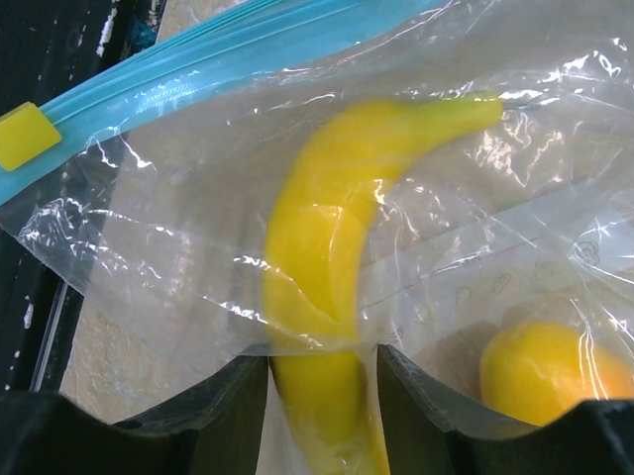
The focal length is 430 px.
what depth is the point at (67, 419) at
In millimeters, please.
The point at (67, 419) sits about 35 millimeters away.
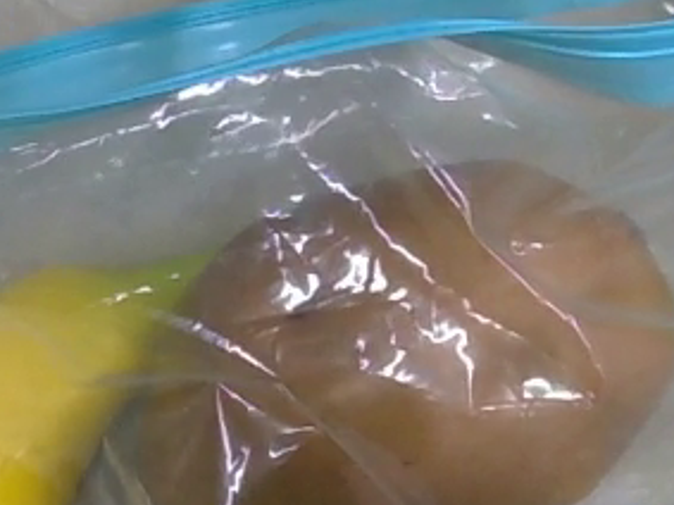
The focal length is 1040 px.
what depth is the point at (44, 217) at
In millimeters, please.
The point at (44, 217) sits about 198 millimeters away.
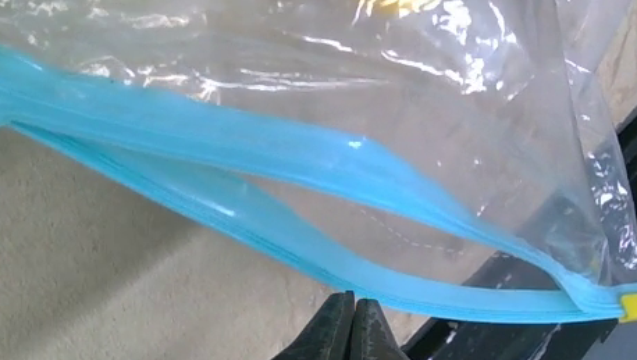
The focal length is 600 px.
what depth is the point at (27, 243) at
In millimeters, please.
The point at (27, 243) sits about 152 millimeters away.
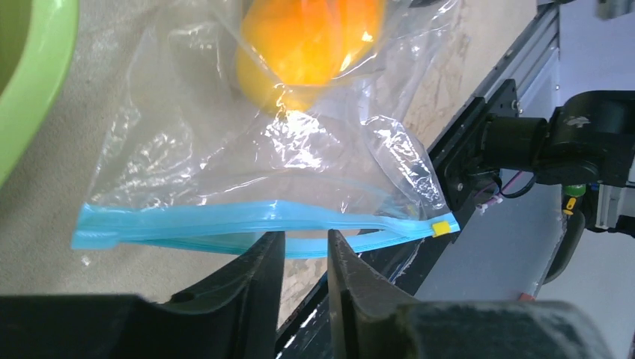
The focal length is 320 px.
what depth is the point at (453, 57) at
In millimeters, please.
The point at (453, 57) sits about 346 millimeters away.
